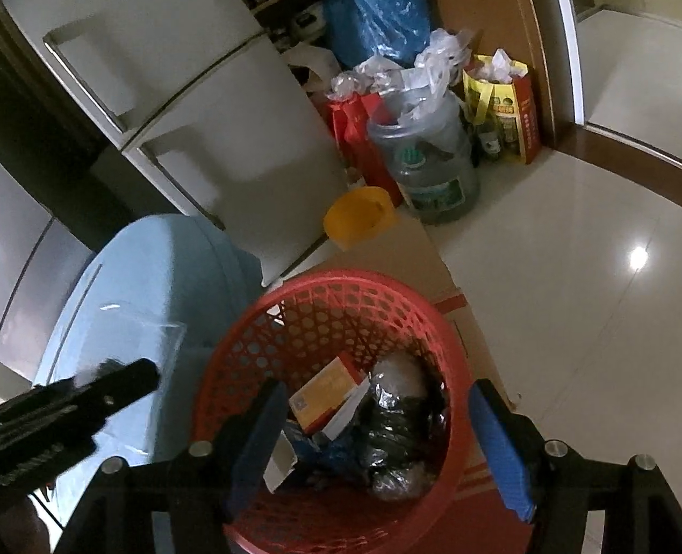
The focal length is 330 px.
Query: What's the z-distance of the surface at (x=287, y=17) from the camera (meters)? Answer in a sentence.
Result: In camera coordinates, the surface at (x=287, y=17) has a depth of 0.994 meters.
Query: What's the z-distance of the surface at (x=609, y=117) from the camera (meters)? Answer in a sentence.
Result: In camera coordinates, the surface at (x=609, y=117) has a depth of 0.890 meters.
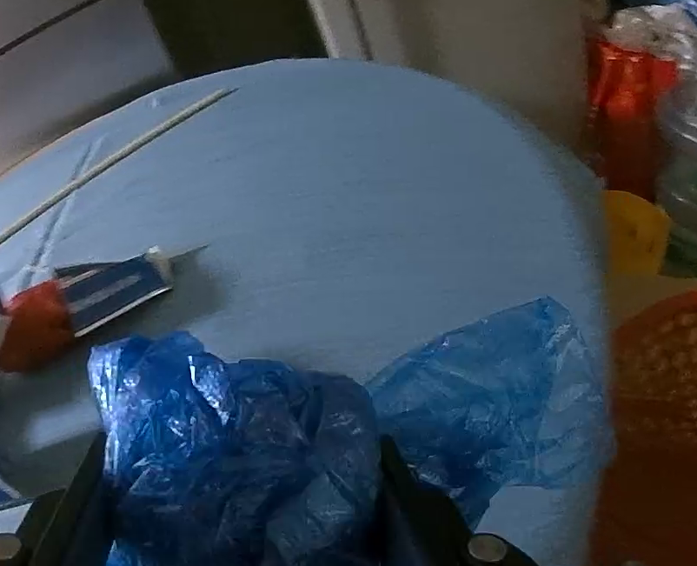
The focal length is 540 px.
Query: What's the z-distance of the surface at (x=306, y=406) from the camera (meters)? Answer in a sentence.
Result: In camera coordinates, the surface at (x=306, y=406) has a depth of 0.103 meters.
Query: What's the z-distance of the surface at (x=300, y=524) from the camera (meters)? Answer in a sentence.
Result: In camera coordinates, the surface at (x=300, y=524) has a depth of 0.090 meters.
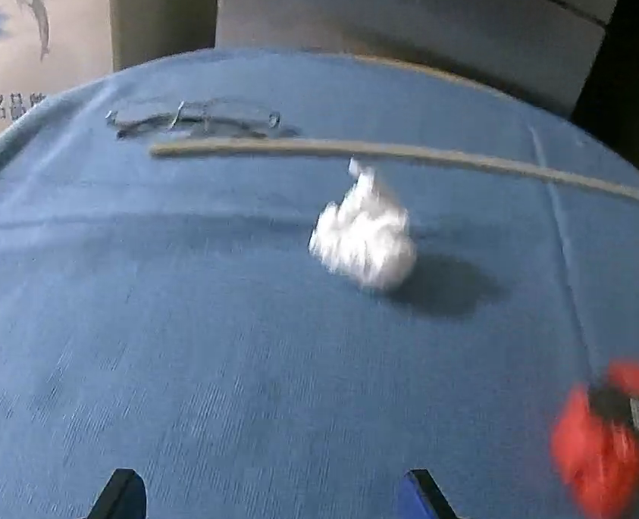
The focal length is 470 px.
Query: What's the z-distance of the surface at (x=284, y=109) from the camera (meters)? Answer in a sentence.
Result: In camera coordinates, the surface at (x=284, y=109) has a depth of 0.396 meters.
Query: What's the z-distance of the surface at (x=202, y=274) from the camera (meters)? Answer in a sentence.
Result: In camera coordinates, the surface at (x=202, y=274) has a depth of 0.230 meters.
